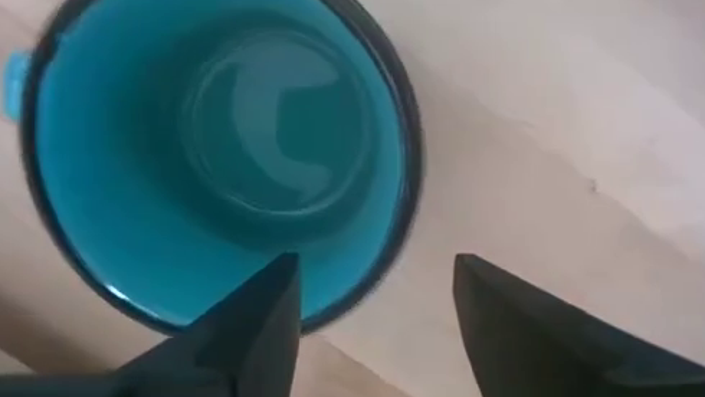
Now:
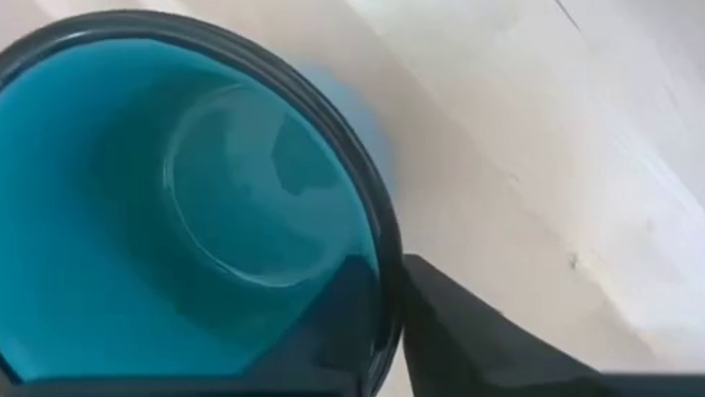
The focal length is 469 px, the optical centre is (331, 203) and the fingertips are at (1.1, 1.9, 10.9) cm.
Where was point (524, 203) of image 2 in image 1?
[538, 145]
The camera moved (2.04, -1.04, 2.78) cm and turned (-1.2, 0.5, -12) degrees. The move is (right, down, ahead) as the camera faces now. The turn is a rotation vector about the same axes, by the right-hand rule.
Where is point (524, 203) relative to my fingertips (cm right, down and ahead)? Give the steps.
Same point in image 1: (538, 145)
Lens distortion: small
With the camera's turn undone = (538, 145) rotated by (1.2, -0.5, 12) degrees = (542, 179)
Disparity in y = 179 - 203 = -24 px
Pixels from centre = 179 - 203 = -24 px
Depth = (focal length · move down - pixels from centre · move ahead) / disparity = (469 · (-1.04) - (-24) · 2.78) / (-24) = (-487.76 - (-66.72)) / (-24) = -421.04 / (-24) = 17.5 cm
Right of the camera = (x - centre x) · depth / focal length = (524 - 331) · 17.5 / 469 = 7.2 cm
Down from the camera = (y - centre y) · depth / focal length = (203 - 203) · 17.5 / 469 = 0.0 cm
From the fingertips = (right, down, depth) - fingertips = (7.2, 0.0, 17.5) - (1.1, 1.9, 10.9) = (6.1, -1.9, 6.6) cm
If I closed now, would that point be between the fingertips? no
